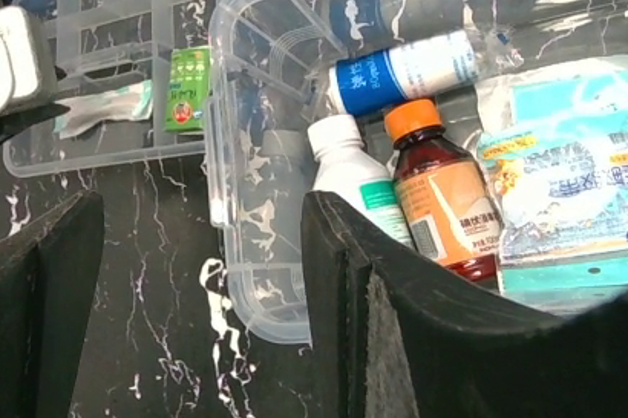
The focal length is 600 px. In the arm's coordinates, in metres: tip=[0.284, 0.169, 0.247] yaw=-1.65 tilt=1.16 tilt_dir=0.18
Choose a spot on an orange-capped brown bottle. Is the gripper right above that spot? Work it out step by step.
Orange-capped brown bottle: at (455, 228)
Where the gripper would land: (412, 236)
Gap right in the image ≈ 0.031 m
Gap up in the image ≈ 0.001 m
Image right, in the arm's axes = (cos(yaw), sin(yaw)) = (cos(-1.65), sin(-1.65)) = (-0.079, -0.997)
Image up, in the arm's axes = (-sin(yaw), cos(yaw)) = (0.997, -0.079)
Move = gap right × image right + gap up × image up = 0.031 × (-0.079, -0.997) + 0.001 × (0.997, -0.079) = (-0.001, -0.031) m
Target = tip + move = (0.284, 0.169) + (-0.001, -0.031) = (0.283, 0.138) m
Distance to move = √((-0.001)² + (-0.031)²) = 0.031 m
Lined up (within 0.02 m)? 0.031 ≥ 0.02, so no
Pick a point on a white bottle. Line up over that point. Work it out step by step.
White bottle: at (349, 173)
Where the gripper would land: (412, 236)
Gap right in the image ≈ -0.023 m
Gap up in the image ≈ 0.032 m
Image right, in the arm's axes = (cos(yaw), sin(yaw)) = (cos(-1.65), sin(-1.65)) = (-0.079, -0.997)
Image up, in the arm's axes = (-sin(yaw), cos(yaw)) = (0.997, -0.079)
Move = gap right × image right + gap up × image up = -0.023 × (-0.079, -0.997) + 0.032 × (0.997, -0.079) = (0.034, 0.020) m
Target = tip + move = (0.284, 0.169) + (0.034, 0.020) = (0.318, 0.189) m
Distance to move = √(0.034² + 0.020²) = 0.039 m
Already lined up (within 0.02 m)? 0.039 ≥ 0.02, so no
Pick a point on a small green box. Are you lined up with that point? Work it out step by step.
Small green box: at (190, 63)
Where the gripper would land: (412, 236)
Gap right in the image ≈ -0.135 m
Gap up in the image ≈ 0.118 m
Image right, in the arm's axes = (cos(yaw), sin(yaw)) = (cos(-1.65), sin(-1.65)) = (-0.079, -0.997)
Image up, in the arm's axes = (-sin(yaw), cos(yaw)) = (0.997, -0.079)
Move = gap right × image right + gap up × image up = -0.135 × (-0.079, -0.997) + 0.118 × (0.997, -0.079) = (0.128, 0.125) m
Target = tip + move = (0.284, 0.169) + (0.128, 0.125) = (0.412, 0.294) m
Distance to move = √(0.128² + 0.125²) = 0.179 m
Lined up (within 0.02 m)? 0.179 ≥ 0.02, so no
